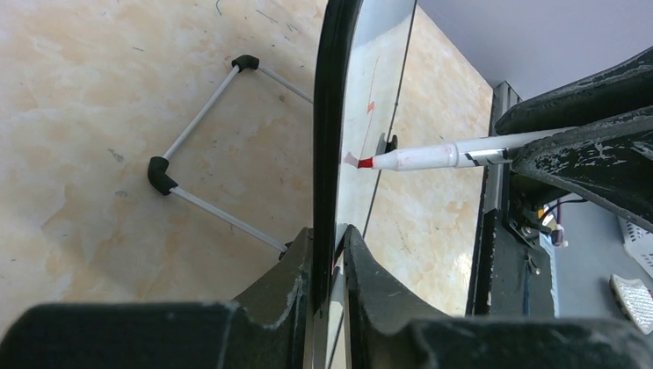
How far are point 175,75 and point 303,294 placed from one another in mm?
243

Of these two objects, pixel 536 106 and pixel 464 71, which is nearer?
pixel 536 106

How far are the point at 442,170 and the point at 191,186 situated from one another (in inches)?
12.33

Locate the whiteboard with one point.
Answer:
(376,48)

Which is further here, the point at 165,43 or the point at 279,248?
the point at 165,43

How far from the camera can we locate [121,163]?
8.99 inches

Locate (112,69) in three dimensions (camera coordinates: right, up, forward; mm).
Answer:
(-143, 76, 252)

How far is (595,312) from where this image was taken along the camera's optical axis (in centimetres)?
53.2

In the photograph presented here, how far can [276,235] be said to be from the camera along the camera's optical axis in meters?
0.273

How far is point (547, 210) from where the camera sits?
22.51 inches

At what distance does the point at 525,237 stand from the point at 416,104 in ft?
0.736

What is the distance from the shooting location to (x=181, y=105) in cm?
27.3

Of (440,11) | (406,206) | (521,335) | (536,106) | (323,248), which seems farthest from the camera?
(440,11)

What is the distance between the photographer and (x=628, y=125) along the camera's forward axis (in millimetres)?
113

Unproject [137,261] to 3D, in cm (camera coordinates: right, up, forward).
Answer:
(-10.5, -4.3, 20.9)

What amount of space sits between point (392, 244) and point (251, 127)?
0.527 feet

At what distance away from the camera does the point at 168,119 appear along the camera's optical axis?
26.2cm

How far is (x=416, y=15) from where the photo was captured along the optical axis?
641 millimetres
